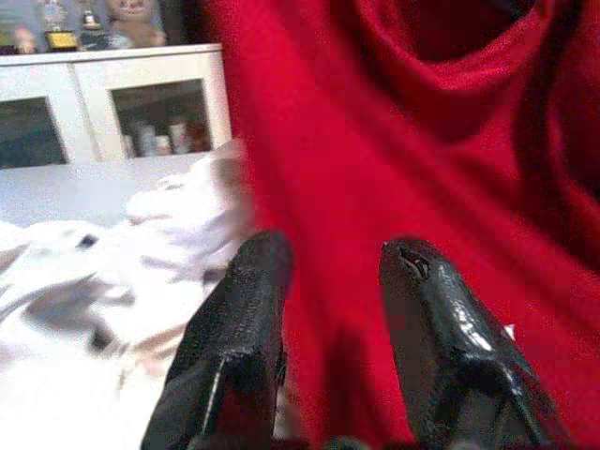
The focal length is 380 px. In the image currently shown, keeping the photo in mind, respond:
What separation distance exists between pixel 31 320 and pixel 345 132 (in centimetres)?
19.8

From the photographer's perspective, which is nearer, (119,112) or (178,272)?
(178,272)

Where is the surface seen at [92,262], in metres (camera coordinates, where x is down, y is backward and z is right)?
(0.023, -0.222, -0.122)

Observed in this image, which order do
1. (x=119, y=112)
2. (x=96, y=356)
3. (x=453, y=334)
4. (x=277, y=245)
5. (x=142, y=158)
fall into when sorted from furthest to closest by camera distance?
(x=119, y=112) → (x=142, y=158) → (x=96, y=356) → (x=277, y=245) → (x=453, y=334)

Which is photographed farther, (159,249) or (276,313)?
(159,249)

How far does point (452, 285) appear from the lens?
0.07 m

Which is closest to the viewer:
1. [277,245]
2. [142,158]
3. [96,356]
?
[277,245]

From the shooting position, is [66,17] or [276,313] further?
[66,17]

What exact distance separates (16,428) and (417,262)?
0.22 m

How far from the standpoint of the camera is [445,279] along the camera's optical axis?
7.1 centimetres

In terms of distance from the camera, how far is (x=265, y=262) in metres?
0.08

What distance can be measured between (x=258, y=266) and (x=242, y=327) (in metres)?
0.02

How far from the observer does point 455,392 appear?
61 millimetres

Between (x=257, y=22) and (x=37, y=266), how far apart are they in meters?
0.19

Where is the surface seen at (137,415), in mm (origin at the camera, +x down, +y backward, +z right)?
(97, -190, -83)

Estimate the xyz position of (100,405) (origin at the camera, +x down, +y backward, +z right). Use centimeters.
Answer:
(9.4, -19.6, -10.4)

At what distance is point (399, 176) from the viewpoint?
0.538ft

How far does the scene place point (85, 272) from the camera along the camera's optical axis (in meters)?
0.22

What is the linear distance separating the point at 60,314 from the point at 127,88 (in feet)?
2.94

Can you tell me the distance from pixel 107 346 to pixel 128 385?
0.081ft

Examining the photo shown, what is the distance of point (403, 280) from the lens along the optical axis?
0.08 meters

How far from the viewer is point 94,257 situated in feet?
0.74

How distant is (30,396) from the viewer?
0.643 ft
